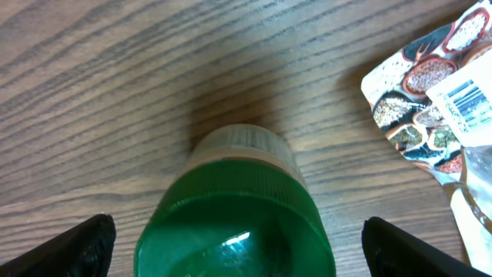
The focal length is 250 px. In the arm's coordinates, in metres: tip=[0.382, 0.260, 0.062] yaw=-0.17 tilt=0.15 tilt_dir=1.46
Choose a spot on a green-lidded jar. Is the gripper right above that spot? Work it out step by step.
Green-lidded jar: at (234, 225)
Where the gripper would land: (243, 229)
Error right in the image ≈ -0.002 m
Error up in the image ≈ 0.013 m
Image right, in the arm's axes = (cos(yaw), sin(yaw)) = (cos(-0.17), sin(-0.17)) = (0.986, -0.169)
Image up, in the arm's axes = (-sin(yaw), cos(yaw)) = (0.169, 0.986)
Move = error right × image right + error up × image up = -0.002 × (0.986, -0.169) + 0.013 × (0.169, 0.986) = (0.000, 0.013) m
Target = tip + move = (0.382, 0.260) + (0.000, 0.013) = (0.382, 0.273) m
Length of the move = √(0.000² + 0.013²) = 0.013 m
Lined up (within 0.02 m)? 0.013 < 0.02, so yes
